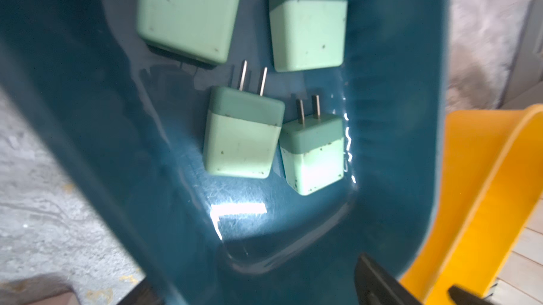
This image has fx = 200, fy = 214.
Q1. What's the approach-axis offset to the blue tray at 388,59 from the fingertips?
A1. 7.3 cm.

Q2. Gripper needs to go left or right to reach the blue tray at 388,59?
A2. Right.

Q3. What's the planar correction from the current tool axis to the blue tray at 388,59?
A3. Right by 7.6 cm, up by 7.8 cm.

